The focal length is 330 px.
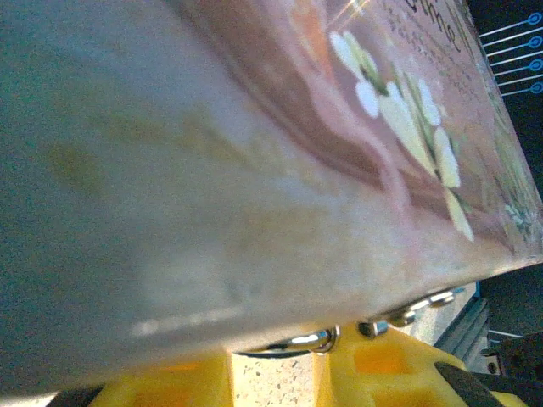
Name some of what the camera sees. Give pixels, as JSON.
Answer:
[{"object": "box", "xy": [254, 126]}]

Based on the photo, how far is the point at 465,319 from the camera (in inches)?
20.06

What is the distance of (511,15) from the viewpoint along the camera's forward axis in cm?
55.0

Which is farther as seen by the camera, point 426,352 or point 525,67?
point 525,67

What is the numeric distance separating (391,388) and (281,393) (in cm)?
17.6

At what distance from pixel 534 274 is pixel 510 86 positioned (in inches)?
12.76

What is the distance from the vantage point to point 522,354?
0.156 metres

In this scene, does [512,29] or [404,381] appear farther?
[512,29]

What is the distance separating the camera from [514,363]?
15.9 centimetres

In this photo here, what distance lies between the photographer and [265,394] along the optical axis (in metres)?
0.198

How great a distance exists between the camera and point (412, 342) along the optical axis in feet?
0.226

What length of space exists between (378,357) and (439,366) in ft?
0.044

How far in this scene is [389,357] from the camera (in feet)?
0.230

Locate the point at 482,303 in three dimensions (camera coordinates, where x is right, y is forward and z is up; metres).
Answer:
(0.378, 0.585, -0.179)

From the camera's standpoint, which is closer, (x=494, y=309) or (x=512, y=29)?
(x=512, y=29)

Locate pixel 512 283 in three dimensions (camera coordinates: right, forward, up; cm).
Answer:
(42.6, 57.8, -14.3)

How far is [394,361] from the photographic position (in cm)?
7.0

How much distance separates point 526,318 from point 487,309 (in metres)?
0.057
